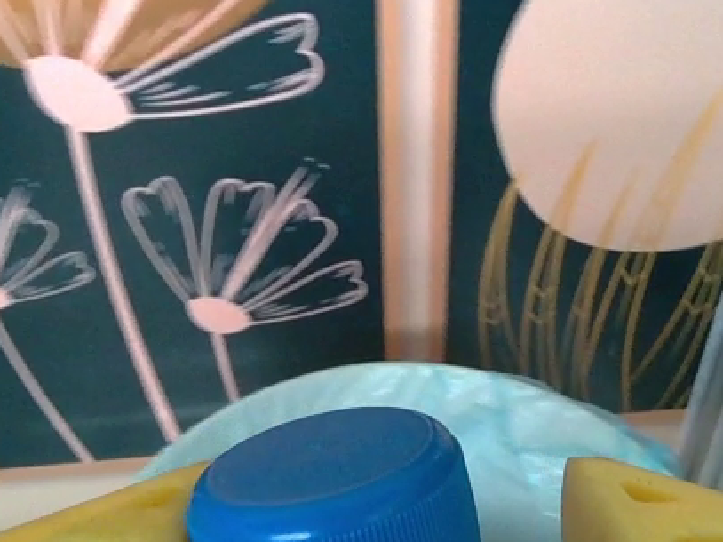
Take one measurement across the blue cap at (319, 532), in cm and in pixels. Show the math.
Real size ≈ 3.3 cm
Opposite edges: (189, 532), (478, 532)
Size in the image = 478 - 189 = 289 px
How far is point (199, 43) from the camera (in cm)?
38.3
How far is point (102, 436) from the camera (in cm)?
53.1
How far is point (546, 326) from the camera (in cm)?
51.8
